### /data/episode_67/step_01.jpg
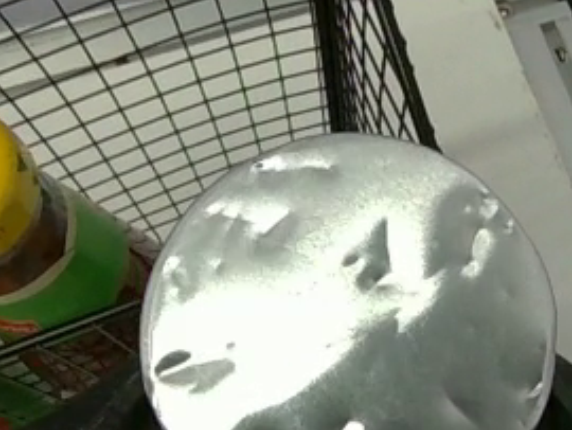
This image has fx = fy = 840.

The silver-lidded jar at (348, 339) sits 113 mm from the camera.
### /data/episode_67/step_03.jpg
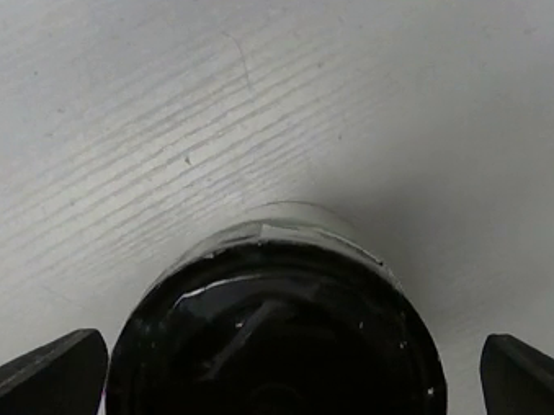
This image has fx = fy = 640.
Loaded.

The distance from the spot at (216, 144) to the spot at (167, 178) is 20 mm.
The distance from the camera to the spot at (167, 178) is 214 mm.
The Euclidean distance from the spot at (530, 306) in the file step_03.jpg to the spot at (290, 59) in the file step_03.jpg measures 116 mm.
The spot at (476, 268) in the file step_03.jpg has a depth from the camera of 212 mm.
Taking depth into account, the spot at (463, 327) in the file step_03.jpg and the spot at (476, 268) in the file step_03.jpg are 21 mm apart.
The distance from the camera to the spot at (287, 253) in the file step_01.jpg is 117 mm.
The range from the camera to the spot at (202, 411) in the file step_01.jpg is 111 mm.
